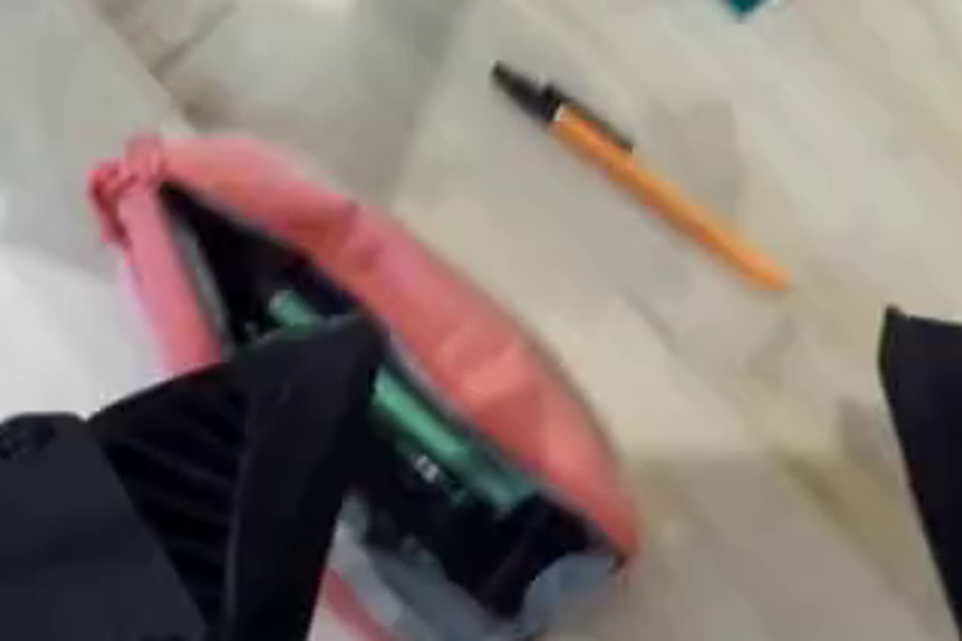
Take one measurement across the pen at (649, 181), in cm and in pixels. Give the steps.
Real size ≈ 14.7 cm
Edge pixels: (497, 64), (785, 285)
Size in pixels = √((785 − 497)² + (285 − 64)²) = 363 px
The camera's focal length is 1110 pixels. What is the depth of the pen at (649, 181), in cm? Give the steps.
Depth = focal length × real size ÷ size in pixels = 1110 × 14.7 ÷ 363 = 45.0 cm
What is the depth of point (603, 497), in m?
0.354
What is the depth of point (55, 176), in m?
0.448
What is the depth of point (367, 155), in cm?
45.1
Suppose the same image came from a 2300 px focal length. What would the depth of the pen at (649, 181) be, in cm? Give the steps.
Depth = focal length × real size ÷ size in pixels = 2300 × 14.7 ÷ 363 = 93.1 cm
